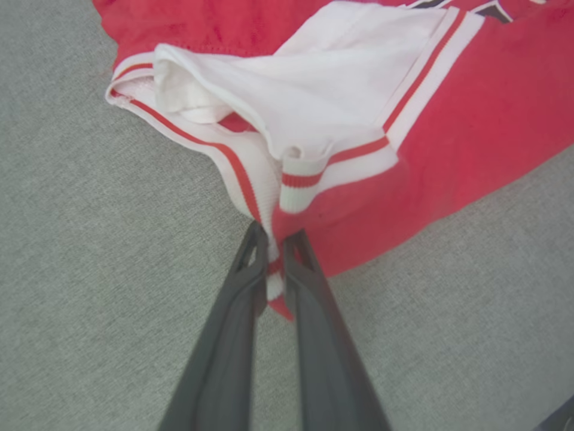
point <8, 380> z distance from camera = 6 inches
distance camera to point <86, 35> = 7 inches
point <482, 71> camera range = 6 inches
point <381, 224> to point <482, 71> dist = 4 inches
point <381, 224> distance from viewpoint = 6 inches
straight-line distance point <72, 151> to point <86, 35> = 3 inches
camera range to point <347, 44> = 6 inches
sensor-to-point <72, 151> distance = 6 inches
